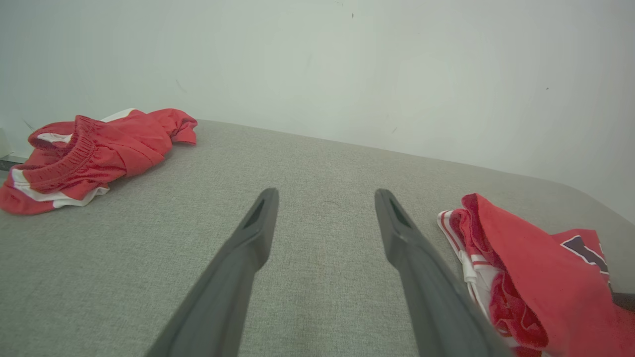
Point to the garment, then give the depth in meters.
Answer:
(536,277), 0.207 meters

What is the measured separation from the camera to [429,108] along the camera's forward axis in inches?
25.76

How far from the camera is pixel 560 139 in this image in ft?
2.305

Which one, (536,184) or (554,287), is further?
(536,184)

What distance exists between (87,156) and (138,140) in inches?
2.77

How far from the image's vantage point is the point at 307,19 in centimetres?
55.0

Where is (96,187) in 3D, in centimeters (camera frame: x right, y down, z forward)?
(-22.7, 1.8, 24.8)

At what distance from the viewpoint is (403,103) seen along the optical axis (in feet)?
2.120

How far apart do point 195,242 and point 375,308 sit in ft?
0.566

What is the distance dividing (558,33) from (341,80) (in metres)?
0.548

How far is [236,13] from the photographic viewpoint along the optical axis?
21.40 inches

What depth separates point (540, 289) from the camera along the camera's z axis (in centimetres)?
19.7

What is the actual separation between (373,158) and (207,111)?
46.8cm

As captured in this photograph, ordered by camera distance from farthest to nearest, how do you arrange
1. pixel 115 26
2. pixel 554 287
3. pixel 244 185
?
pixel 115 26
pixel 244 185
pixel 554 287

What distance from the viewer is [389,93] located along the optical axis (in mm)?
633

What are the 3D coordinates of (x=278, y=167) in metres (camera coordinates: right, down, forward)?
(-0.052, -0.004, 0.349)

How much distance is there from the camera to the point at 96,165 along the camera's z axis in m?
0.243
